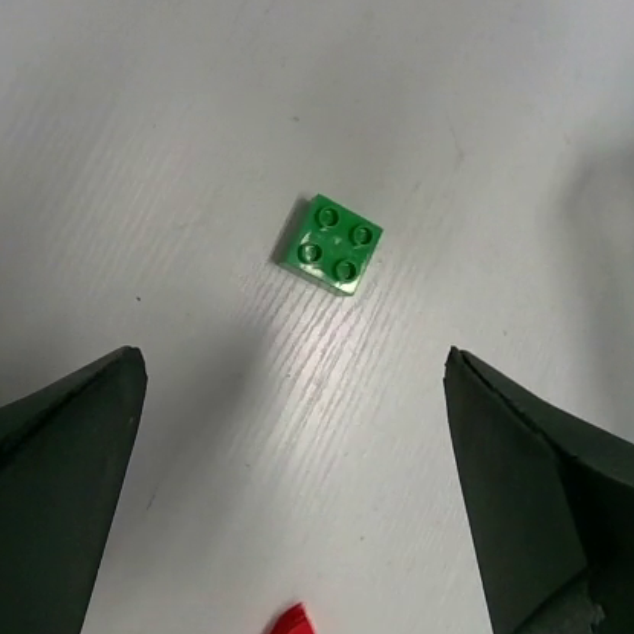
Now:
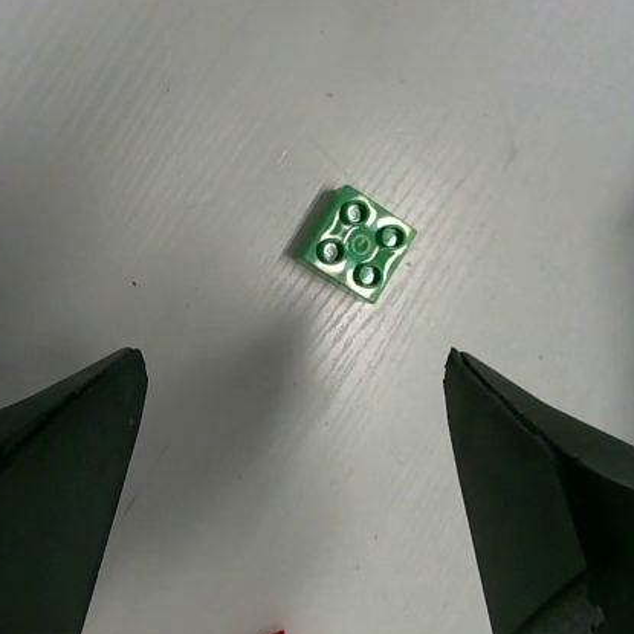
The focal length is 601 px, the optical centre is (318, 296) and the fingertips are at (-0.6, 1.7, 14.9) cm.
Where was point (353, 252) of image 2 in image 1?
[329, 252]
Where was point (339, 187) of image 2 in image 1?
[312, 196]
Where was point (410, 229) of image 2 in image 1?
[377, 228]
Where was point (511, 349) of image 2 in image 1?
[478, 328]
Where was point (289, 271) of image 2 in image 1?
[275, 275]
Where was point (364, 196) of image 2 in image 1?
[334, 202]
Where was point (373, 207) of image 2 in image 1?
[343, 211]
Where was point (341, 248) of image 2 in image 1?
[319, 249]
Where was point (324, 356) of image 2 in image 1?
[313, 348]
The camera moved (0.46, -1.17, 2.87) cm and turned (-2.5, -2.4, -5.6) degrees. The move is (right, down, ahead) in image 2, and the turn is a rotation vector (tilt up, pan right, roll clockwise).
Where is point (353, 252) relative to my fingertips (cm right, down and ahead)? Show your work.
Match in image 1: (329, 252)
Lens distortion: small
Corrected for the turn = (329, 252) rotated by (2.5, 2.4, 5.6) degrees = (360, 228)
Shift in y = 228 - 252 = -24 px
Pixels from centre = 228 - 296 = -68 px
Depth = (focal length * move down - pixels from centre * move ahead) / shift = (601 * (-1.17) - (-68) * 2.87) / (-24) = (-703.17 - (-195.16)) / (-24) = -508.01 / (-24) = 21.2 cm
Right of the camera = (x - centre x) * depth / focal length = (353 - 318) * 21.2 / 601 = 1.2 cm
Down from the camera = (y - centre y) * depth / focal length = (252 - 296) * 21.2 / 601 = -1.6 cm
From the fingertips = (right, down, depth) - fingertips = (1.2, -1.6, 21.2) - (-0.6, 1.7, 14.9) = (1.8, -3.3, 6.3) cm
Between the fingers? no
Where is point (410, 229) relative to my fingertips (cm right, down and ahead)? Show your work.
Match in image 1: (377, 228)
Lens distortion: small
Corrected for the turn = (377, 228) rotated by (2.5, 2.4, 5.6) degrees = (411, 208)
Shift in y = 208 - 229 = -21 px
Pixels from centre = 208 - 296 = -88 px
Depth = (focal length * move down - pixels from centre * move ahead) / shift = (601 * (-1.17) - (-88) * 2.87) / (-21) = (-703.17 - (-252.56)) / (-21) = -450.61 / (-21) = 21.5 cm
Right of the camera = (x - centre x) * depth / focal length = (410 - 318) * 21.5 / 601 = 3.3 cm
Down from the camera = (y - centre y) * depth / focal length = (229 - 296) * 21.5 / 601 = -2.4 cm
From the fingertips = (right, down, depth) - fingertips = (3.3, -2.4, 21.5) - (-0.6, 1.7, 14.9) = (3.9, -4.1, 6.6) cm
Between the fingers? no
